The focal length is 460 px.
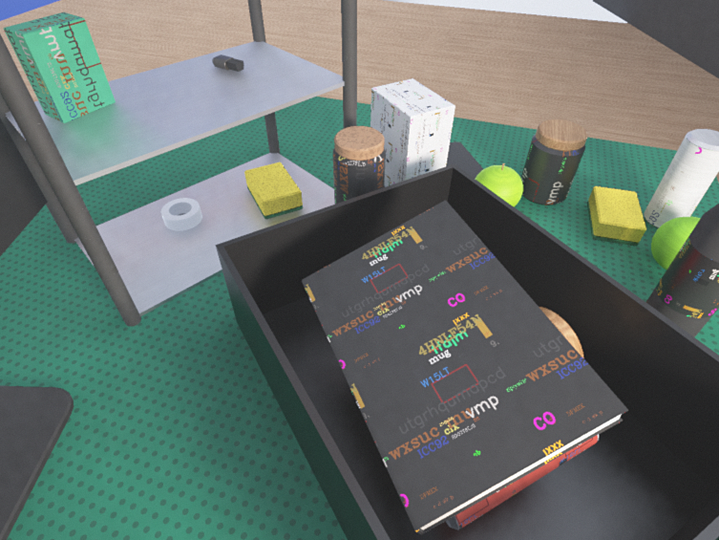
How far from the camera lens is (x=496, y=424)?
1.050ft

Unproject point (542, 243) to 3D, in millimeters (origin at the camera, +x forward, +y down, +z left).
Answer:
(476, -28, -188)

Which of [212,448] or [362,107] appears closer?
[212,448]

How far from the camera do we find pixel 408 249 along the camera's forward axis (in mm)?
425

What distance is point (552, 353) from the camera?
1.103 ft

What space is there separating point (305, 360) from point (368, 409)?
160 millimetres

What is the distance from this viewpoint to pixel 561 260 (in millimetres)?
462

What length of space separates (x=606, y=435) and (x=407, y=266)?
0.821ft

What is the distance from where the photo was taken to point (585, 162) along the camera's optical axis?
0.795m

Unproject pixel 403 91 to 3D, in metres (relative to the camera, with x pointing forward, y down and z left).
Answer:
(0.599, -0.232, -0.057)

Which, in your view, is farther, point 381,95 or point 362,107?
point 362,107

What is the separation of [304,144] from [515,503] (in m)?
0.655

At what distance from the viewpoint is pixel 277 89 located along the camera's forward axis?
556 mm

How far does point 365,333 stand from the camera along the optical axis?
390 millimetres

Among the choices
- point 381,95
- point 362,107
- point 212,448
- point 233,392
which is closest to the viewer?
point 212,448

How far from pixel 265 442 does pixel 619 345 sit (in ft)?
1.133

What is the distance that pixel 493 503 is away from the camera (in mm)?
336

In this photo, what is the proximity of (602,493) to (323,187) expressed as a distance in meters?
0.531

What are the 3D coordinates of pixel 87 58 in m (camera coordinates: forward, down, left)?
(0.484, -0.223, 0.288)

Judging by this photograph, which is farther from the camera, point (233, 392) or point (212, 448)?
point (233, 392)

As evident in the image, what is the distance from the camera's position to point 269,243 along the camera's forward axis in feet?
1.582

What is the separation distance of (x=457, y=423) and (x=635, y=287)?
1.271ft

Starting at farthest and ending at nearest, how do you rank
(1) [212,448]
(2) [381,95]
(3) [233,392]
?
(2) [381,95]
(3) [233,392]
(1) [212,448]
